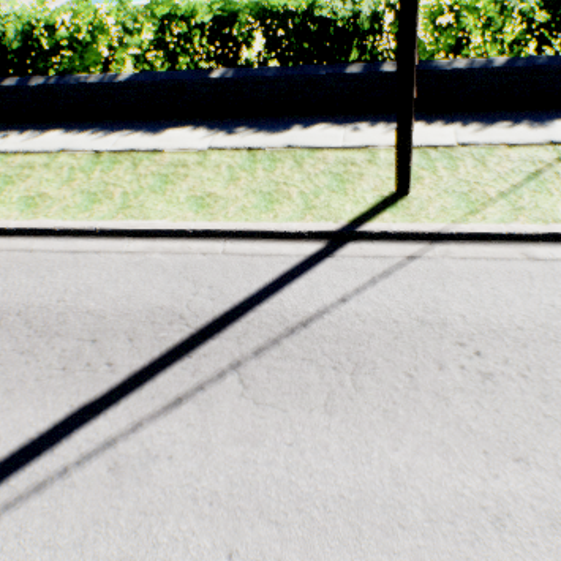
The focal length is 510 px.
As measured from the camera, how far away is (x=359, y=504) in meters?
4.03

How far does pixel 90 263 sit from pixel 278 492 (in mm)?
3997

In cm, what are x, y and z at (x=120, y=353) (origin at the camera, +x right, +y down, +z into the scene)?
(-166, 75, 551)

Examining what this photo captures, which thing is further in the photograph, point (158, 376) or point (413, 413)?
point (158, 376)

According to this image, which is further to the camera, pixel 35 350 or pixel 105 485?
pixel 35 350

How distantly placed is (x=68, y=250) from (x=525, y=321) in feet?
18.8

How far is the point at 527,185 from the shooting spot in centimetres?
652

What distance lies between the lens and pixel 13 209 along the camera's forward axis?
769 cm

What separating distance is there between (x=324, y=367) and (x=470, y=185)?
11.4 ft

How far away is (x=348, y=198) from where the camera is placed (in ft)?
22.4

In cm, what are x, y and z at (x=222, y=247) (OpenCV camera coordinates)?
(-73, -45, 660)

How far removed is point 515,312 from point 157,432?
12.3 ft

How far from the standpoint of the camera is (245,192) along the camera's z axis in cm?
725

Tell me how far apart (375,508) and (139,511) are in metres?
1.88

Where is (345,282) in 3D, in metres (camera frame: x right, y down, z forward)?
(0.77, 0.00, 5.84)

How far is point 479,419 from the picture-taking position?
438 centimetres

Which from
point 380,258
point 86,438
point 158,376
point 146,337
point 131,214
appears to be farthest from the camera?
point 131,214

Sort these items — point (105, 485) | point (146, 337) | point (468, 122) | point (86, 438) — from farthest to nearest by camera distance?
1. point (468, 122)
2. point (146, 337)
3. point (86, 438)
4. point (105, 485)

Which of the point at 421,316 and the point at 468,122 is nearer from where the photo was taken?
the point at 421,316

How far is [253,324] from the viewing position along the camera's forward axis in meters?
5.55

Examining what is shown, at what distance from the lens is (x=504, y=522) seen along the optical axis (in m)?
3.78

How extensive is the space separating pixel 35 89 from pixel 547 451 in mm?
10104

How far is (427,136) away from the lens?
7771mm
